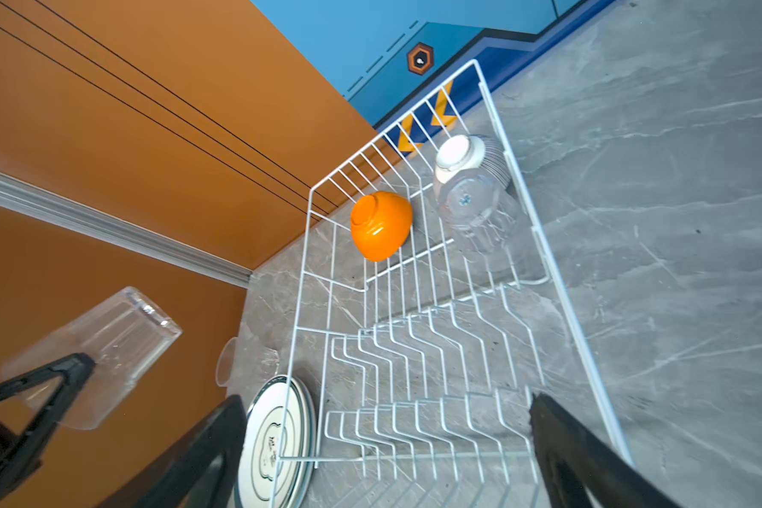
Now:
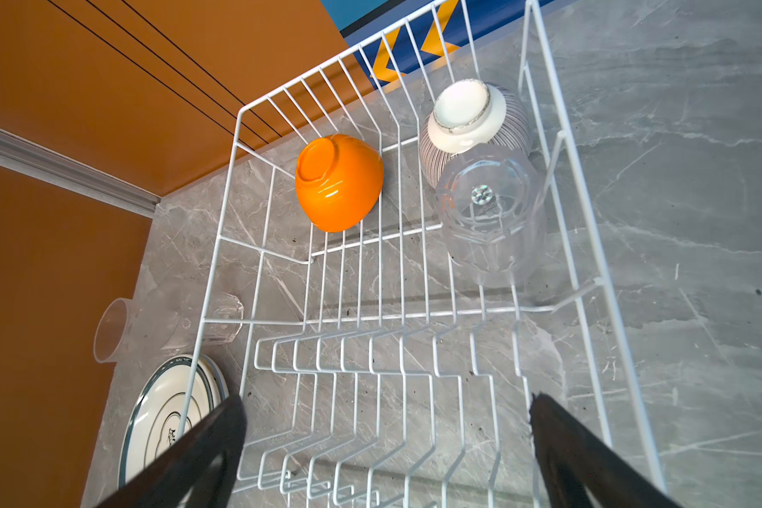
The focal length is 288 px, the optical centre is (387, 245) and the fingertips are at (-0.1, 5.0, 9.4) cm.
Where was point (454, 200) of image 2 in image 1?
[449, 207]
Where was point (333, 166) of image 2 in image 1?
[375, 211]
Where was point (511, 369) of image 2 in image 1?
[525, 333]
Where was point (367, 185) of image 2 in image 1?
[400, 221]
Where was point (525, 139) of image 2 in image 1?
[505, 165]
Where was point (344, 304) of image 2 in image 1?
[393, 315]
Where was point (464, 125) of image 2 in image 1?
[456, 164]
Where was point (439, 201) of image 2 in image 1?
[440, 210]
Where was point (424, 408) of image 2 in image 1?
[461, 379]
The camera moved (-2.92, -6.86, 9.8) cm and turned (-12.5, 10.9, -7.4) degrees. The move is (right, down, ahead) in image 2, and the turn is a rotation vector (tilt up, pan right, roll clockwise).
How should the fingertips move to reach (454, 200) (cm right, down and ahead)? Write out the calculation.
Same point in image 1: (449, 207)
Lens distortion: small
Corrected for the turn = (449, 207) rotated by (12.5, -10.9, 7.4) degrees = (404, 147)
Disparity in y = 147 - 200 = -53 px
Pixels from centre = 147 - 245 = -98 px
Depth = (focal length * move down - pixels from centre * move ahead) / disparity = (288 * (-6.86) - (-98) * 9.8) / (-53) = (-1975.68 - (-960.4)) / (-53) = -1015.28 / (-53) = 19.2 cm
Right of the camera: about 4.5 cm
Down from the camera: about -2.8 cm
Offset = (right, down, depth) - fingertips = (4.5, -2.8, 19.2) - (-0.1, 5.0, 9.4) = (4.6, -7.8, 9.8) cm
Between the fingers? no
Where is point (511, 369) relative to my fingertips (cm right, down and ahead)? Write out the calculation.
Same point in image 1: (525, 333)
Lens distortion: small
Corrected for the turn = (525, 333) rotated by (12.5, -10.9, 7.4) degrees = (451, 276)
Disparity in y = 276 - 369 = -93 px
Pixels from centre = 276 - 245 = 31 px
Depth = (focal length * move down - pixels from centre * move ahead) / disparity = (288 * (-6.86) - 31 * 9.8) / (-93) = (-1975.68 - 303.8) / (-93) = -2279.48 / (-93) = 24.5 cm
Right of the camera: about 10.6 cm
Down from the camera: about 9.9 cm
Offset = (right, down, depth) - fingertips = (10.6, 9.9, 24.5) - (-0.1, 5.0, 9.4) = (10.7, 4.9, 15.1) cm
Between the fingers? no
